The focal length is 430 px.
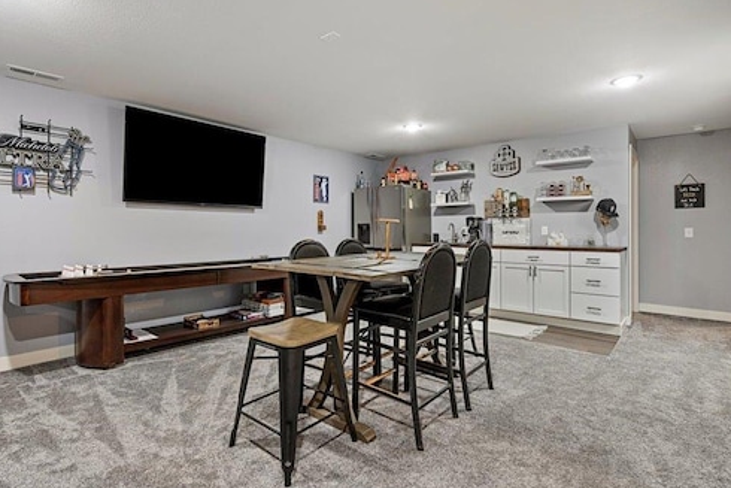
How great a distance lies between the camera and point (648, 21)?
98.8 inches

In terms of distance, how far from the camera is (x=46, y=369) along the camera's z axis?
134 inches

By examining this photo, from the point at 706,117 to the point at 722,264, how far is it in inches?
75.6

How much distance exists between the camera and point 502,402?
2.91m

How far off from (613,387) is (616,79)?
2405 millimetres

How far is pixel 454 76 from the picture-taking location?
341 cm

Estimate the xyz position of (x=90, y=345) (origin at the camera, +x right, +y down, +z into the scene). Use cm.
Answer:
(-224, 82, 342)

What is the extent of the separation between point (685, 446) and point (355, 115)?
3.75 m

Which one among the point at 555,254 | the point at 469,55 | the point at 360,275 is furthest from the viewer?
the point at 555,254

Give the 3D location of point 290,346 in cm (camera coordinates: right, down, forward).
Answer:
(-35, 47, 197)

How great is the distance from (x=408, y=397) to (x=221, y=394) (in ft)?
4.20

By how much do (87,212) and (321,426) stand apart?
2973mm

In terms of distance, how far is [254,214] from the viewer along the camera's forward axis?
5.33 metres

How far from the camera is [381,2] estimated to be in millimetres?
2259

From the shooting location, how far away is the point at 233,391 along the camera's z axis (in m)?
3.01

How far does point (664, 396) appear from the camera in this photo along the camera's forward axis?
9.99ft

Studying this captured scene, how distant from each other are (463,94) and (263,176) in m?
2.65

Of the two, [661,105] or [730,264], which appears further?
[730,264]

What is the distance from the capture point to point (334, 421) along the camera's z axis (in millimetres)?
2507

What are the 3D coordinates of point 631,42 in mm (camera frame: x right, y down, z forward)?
(1733, -1317, 2791)

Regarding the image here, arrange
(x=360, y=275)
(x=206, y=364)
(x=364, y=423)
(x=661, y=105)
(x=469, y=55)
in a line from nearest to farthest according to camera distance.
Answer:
1. (x=360, y=275)
2. (x=364, y=423)
3. (x=469, y=55)
4. (x=206, y=364)
5. (x=661, y=105)

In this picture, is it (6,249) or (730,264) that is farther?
(730,264)
